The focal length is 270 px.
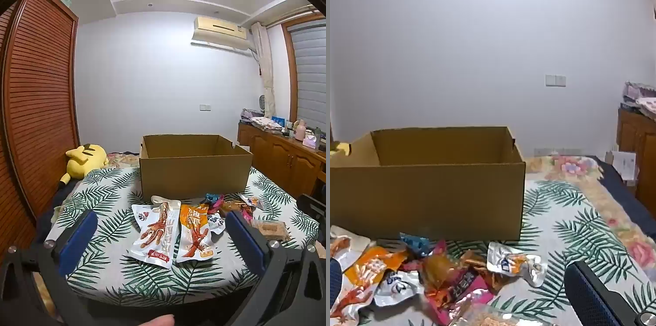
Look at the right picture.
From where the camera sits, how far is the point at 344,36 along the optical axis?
6.144 ft

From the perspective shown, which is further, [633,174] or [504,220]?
[633,174]

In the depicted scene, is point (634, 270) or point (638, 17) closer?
point (634, 270)

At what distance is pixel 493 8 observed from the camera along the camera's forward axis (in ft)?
6.20

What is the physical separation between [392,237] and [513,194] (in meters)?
0.20

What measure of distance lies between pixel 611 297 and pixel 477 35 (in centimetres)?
215.5

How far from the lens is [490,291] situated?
29.1 centimetres

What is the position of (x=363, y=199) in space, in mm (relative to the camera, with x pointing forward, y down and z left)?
(354, 52, 187)

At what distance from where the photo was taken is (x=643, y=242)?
78.2cm

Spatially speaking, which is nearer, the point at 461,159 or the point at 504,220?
the point at 504,220

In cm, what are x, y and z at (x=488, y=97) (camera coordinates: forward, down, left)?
(212.8, -52.9, 2.5)

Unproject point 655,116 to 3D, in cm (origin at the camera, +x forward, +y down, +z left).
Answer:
(154.3, -32.2, -109.5)

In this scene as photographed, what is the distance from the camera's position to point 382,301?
0.24 meters

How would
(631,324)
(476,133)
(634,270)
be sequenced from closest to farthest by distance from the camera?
(631,324)
(634,270)
(476,133)

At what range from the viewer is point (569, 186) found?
0.58 metres

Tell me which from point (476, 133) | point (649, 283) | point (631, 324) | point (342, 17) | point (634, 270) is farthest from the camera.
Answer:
point (342, 17)

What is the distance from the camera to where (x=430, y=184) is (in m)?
0.35

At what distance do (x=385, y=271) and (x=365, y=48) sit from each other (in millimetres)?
2177

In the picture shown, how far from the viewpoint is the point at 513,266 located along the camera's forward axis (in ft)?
1.04

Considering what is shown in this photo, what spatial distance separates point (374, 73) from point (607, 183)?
1.91 metres

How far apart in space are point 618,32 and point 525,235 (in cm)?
225.8

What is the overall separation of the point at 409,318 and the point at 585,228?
0.30 metres

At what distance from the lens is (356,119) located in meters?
2.13
